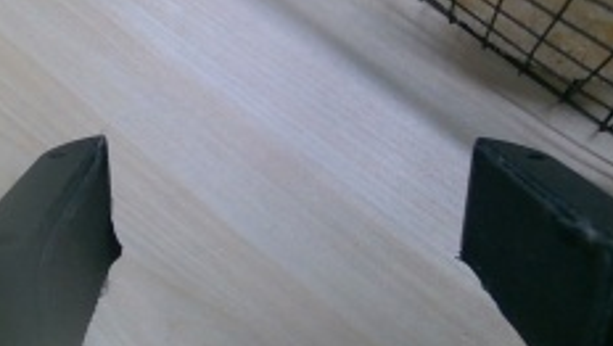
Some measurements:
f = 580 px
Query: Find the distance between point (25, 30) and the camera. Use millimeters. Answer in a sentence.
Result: The estimated depth of point (25, 30) from the camera is 210 millimeters.
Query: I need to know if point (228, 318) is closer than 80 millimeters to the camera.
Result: nope
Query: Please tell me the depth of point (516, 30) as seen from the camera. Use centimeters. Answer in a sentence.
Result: Along the camera's viewing axis, point (516, 30) is 16.2 centimeters out.
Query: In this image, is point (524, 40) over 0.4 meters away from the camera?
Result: nope
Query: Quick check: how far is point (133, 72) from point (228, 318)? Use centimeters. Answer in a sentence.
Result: The Euclidean distance from point (133, 72) to point (228, 318) measures 9.1 centimeters.
